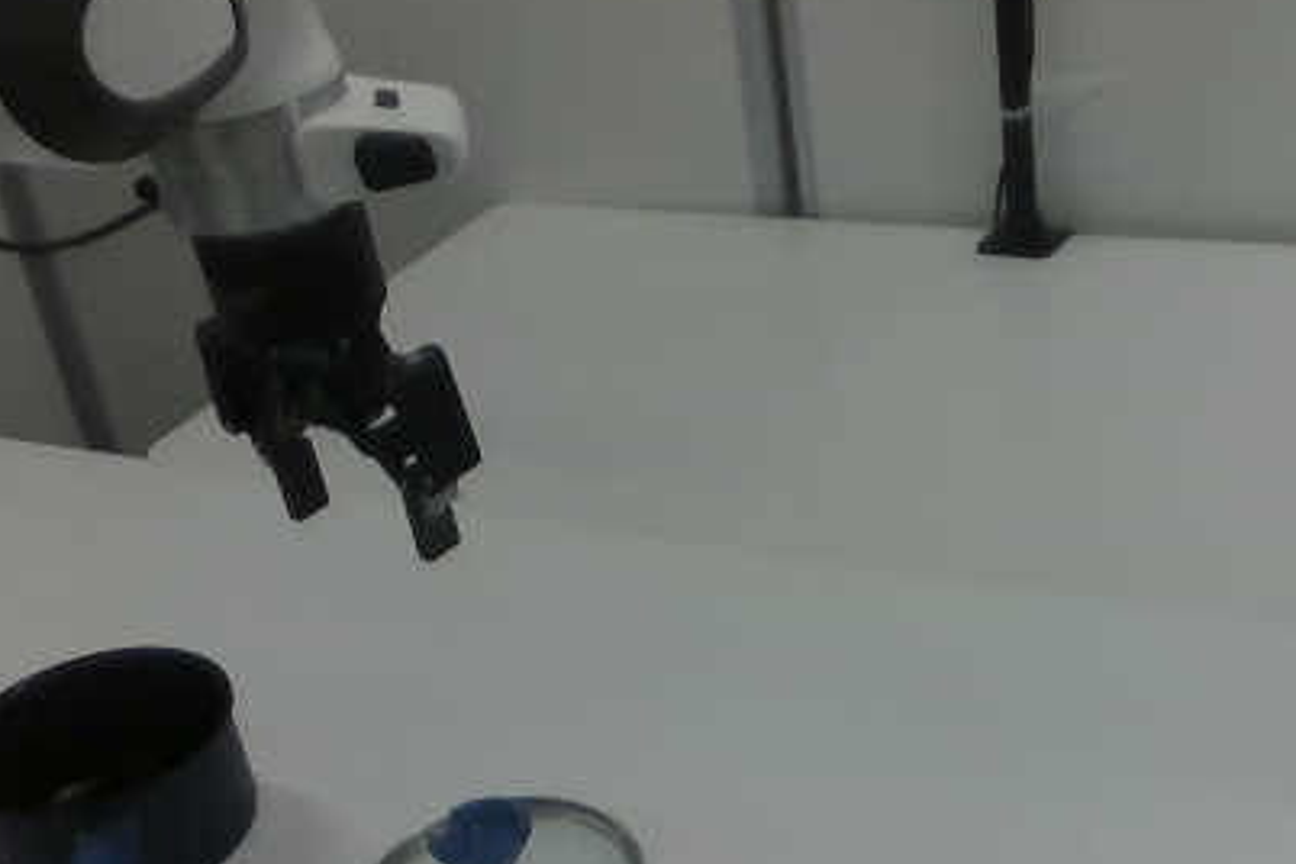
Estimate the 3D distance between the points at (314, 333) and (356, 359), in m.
0.022
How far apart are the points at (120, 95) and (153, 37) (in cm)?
2.5
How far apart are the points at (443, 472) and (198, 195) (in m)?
0.153
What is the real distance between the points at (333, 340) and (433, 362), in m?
0.046
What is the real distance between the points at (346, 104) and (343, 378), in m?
0.120
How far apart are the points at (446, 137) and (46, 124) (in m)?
0.170
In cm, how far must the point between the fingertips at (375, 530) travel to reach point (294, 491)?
4.7
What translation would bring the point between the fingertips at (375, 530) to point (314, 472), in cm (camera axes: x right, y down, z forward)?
-3.3, -2.9, 1.9
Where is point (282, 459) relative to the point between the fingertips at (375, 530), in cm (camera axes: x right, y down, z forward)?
-4.5, -3.4, 0.1
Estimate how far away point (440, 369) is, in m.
0.851
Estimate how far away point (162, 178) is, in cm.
80.8
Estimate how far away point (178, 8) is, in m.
0.711
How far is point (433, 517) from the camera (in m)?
0.887
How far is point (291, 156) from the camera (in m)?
0.795
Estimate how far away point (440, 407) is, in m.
0.853
